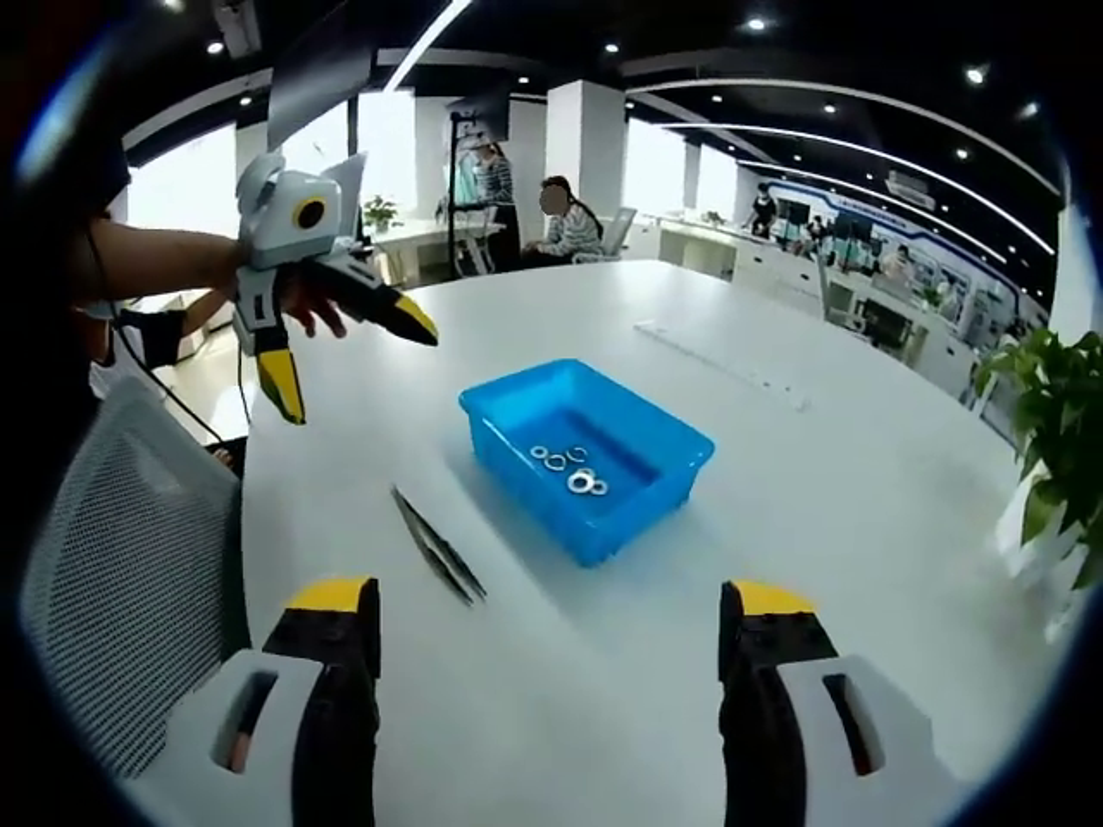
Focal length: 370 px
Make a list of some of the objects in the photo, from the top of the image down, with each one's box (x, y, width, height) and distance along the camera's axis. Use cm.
- green potted plant: [362, 195, 38, 38], 246.8 cm
- gray mesh chair: [572, 207, 66, 57], 225.3 cm
- clear plastic ruler: [634, 320, 174, 92], 44.1 cm
- blue plastic bin: [458, 360, 257, 207], 28.9 cm
- silver metal ring: [567, 470, 29, 24], 27.7 cm
- metal tweezers: [391, 486, 97, 119], 21.8 cm

